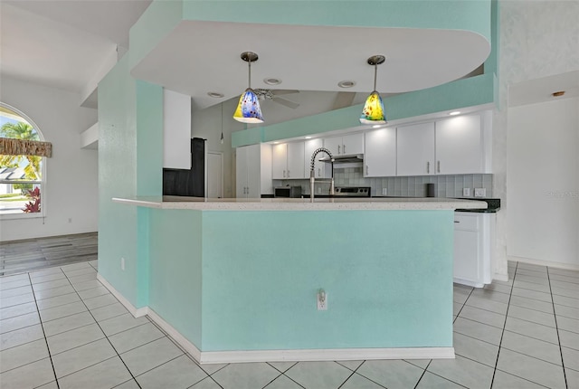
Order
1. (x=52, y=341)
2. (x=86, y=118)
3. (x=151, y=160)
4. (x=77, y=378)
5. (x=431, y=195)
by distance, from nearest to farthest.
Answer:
(x=77, y=378)
(x=52, y=341)
(x=151, y=160)
(x=431, y=195)
(x=86, y=118)

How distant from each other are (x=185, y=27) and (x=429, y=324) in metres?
2.50

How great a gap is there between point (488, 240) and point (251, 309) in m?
3.02

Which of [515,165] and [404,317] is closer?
[404,317]

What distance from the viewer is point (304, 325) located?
1910 millimetres

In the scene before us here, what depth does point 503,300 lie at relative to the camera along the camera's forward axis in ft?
9.49

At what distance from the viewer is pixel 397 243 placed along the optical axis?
193 cm

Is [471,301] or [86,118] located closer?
[471,301]

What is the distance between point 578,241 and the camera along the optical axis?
3.99 m

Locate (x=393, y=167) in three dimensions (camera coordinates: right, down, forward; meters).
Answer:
(1.63, -0.42, 4.39)

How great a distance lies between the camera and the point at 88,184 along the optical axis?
6.97 m

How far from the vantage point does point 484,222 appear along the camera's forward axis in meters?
3.30

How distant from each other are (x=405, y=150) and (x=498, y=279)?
2.07m

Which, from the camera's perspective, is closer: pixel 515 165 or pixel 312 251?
pixel 312 251

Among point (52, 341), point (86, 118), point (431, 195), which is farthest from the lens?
point (86, 118)

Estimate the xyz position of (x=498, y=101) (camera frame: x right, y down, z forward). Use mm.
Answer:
(2612, -1161, 3531)

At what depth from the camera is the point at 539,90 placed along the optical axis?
150 inches

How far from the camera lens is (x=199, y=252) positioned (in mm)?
1910

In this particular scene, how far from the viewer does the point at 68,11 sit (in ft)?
9.93

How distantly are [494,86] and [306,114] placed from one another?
12.1 ft

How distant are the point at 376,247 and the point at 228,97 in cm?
221

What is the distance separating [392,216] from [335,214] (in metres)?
0.39

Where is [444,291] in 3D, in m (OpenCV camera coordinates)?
(1.07, 0.67, 1.95)
